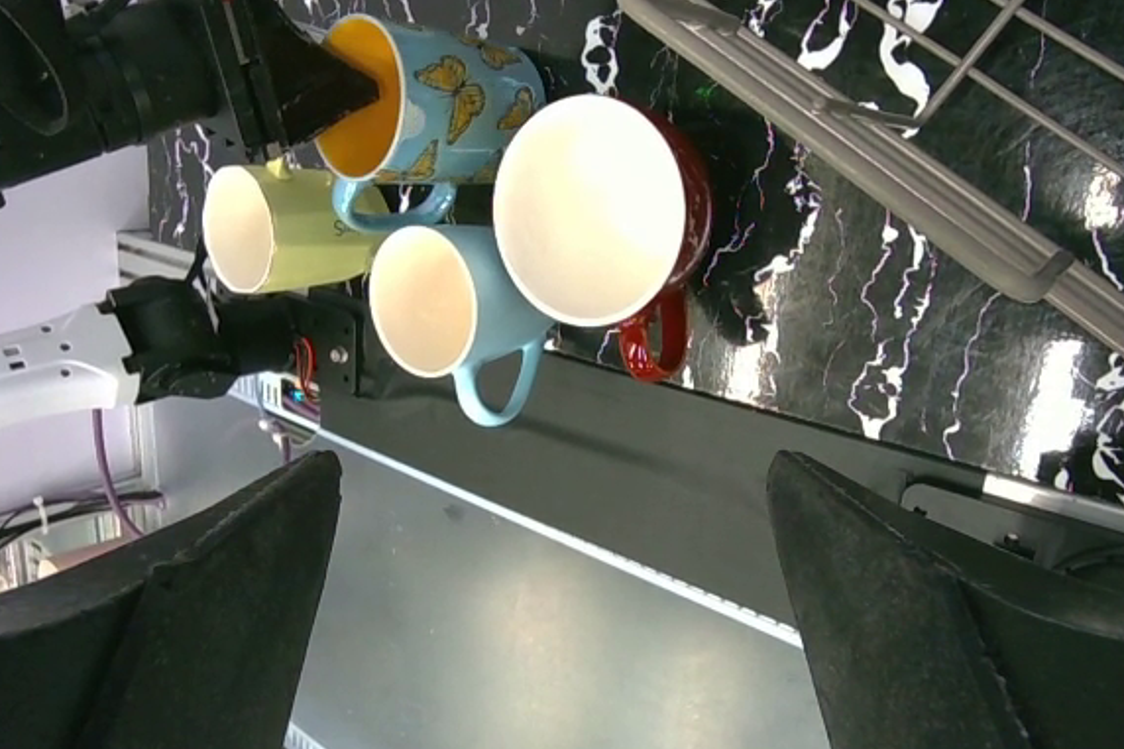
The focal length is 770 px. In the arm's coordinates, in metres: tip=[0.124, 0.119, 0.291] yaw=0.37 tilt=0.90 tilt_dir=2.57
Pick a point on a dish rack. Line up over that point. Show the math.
Dish rack: pixel (755, 69)
Going straight down, the gripper lands at: (906, 312)
Error right in the picture ~ -0.017 m
Error up in the picture ~ 0.092 m
Picture right, in the arm's axes = (cos(yaw), sin(yaw)) = (cos(0.37), sin(0.37)) = (0.932, 0.362)
Picture up, in the arm's axes = (-sin(yaw), cos(yaw)) = (-0.362, 0.932)
Move = error right * picture right + error up * picture up = -0.017 * (0.932, 0.362) + 0.092 * (-0.362, 0.932) = (-0.049, 0.080) m
Target = tip + move = (0.124, 0.119) + (-0.049, 0.080) = (0.075, 0.199) m
Length of the move = sqrt((-0.049)**2 + 0.080**2) = 0.094 m
Lined up to begin with (within 0.02 m)? 0.094 >= 0.02, so no
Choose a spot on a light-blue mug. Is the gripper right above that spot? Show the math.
Light-blue mug: pixel (449, 313)
Going straight down, the gripper lands at: (906, 312)
Error right in the picture ~ -0.231 m
Error up in the picture ~ -0.008 m
Picture right, in the arm's axes = (cos(yaw), sin(yaw)) = (cos(0.37), sin(0.37)) = (0.932, 0.362)
Picture up, in the arm's axes = (-sin(yaw), cos(yaw)) = (-0.362, 0.932)
Move = error right * picture right + error up * picture up = -0.231 * (0.932, 0.362) + (-0.008) * (-0.362, 0.932) = (-0.212, -0.091) m
Target = tip + move = (0.124, 0.119) + (-0.212, -0.091) = (-0.088, 0.028) m
Length of the move = sqrt((-0.212)**2 + (-0.091)**2) = 0.231 m
Lined up (within 0.02 m)? 0.231 >= 0.02, so no
